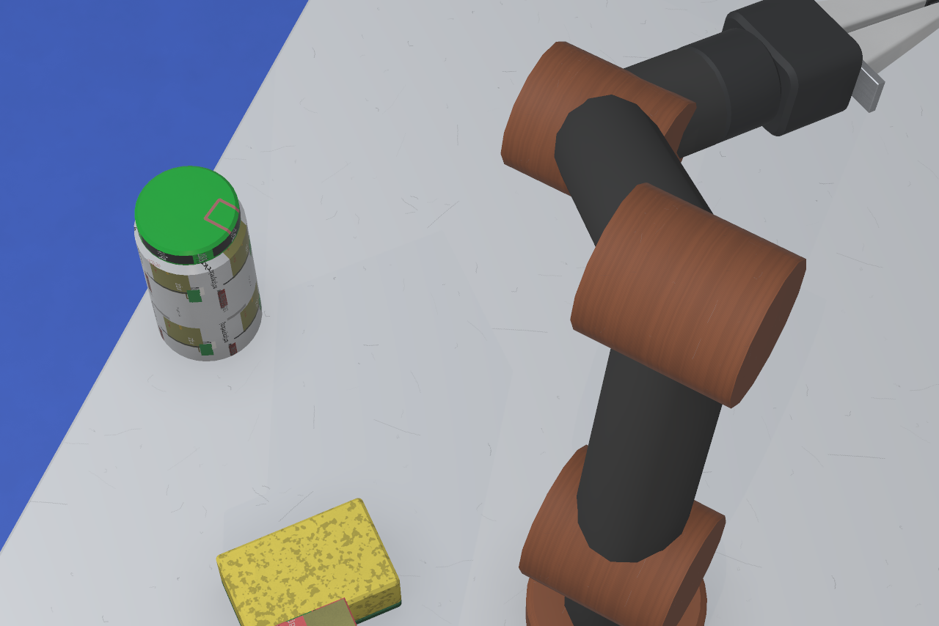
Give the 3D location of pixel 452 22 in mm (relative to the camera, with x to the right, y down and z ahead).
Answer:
(-11, -193, 1662)

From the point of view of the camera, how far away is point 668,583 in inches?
51.85

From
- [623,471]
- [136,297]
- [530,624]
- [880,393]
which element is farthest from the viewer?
[136,297]

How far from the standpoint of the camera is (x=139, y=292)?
8.598 feet

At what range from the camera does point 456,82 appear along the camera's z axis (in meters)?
1.64

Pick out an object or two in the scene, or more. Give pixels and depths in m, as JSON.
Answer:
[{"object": "sponge", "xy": [312, 569], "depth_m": 1.439}]

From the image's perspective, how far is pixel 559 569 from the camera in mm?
1339

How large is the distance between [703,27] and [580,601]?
47.1 centimetres

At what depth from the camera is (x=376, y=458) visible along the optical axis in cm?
151.2

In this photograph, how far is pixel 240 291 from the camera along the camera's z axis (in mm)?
1486

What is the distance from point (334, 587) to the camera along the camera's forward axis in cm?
143.3

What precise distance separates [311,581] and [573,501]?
0.19 metres

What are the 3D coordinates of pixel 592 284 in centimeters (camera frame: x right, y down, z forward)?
(5.8, -1.4, 117.2)

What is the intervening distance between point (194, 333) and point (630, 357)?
392mm

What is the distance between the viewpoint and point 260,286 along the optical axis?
1.57 m

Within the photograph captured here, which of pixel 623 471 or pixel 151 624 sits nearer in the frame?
pixel 623 471

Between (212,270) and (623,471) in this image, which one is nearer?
(623,471)
